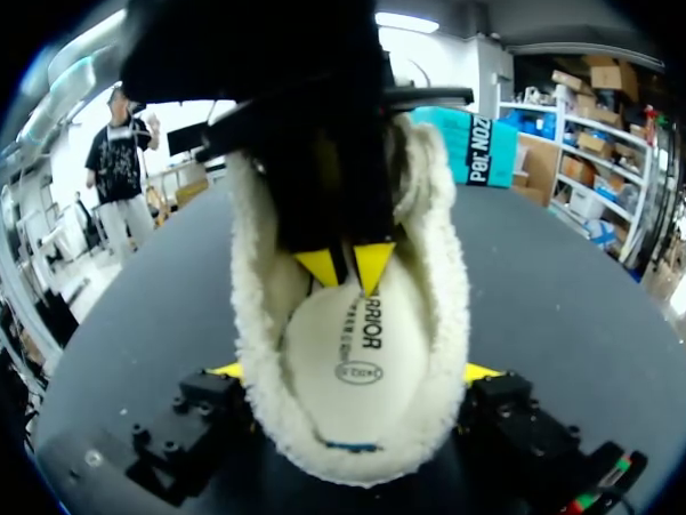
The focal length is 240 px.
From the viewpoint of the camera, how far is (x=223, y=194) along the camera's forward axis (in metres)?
0.415

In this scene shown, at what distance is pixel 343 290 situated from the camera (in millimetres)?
123

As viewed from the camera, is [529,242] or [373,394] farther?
[529,242]

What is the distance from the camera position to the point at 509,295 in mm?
144

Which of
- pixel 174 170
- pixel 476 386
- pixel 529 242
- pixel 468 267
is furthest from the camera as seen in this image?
pixel 174 170

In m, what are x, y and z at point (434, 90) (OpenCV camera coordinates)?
(0.035, -0.067, 0.073)

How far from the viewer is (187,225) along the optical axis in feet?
0.962

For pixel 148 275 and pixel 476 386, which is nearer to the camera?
pixel 476 386

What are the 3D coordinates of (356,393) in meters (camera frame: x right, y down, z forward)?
(0.004, 0.041, 0.065)

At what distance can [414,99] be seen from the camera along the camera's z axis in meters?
0.077

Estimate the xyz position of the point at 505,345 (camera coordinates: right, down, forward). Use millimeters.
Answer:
(93, 50, 108)

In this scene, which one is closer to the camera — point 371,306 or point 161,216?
point 371,306

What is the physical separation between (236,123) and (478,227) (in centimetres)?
25.7

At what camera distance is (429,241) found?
83 millimetres

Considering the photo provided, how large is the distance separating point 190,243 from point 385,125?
248 millimetres

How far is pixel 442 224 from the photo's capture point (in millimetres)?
83

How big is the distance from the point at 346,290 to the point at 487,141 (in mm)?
451

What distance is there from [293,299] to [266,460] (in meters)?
0.077

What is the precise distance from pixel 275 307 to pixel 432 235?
0.069 m

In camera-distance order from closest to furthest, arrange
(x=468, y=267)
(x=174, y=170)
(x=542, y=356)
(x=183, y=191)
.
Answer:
(x=542, y=356) < (x=468, y=267) < (x=174, y=170) < (x=183, y=191)

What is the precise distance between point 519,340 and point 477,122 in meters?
0.418

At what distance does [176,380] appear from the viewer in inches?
3.74

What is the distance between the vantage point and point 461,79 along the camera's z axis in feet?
9.476
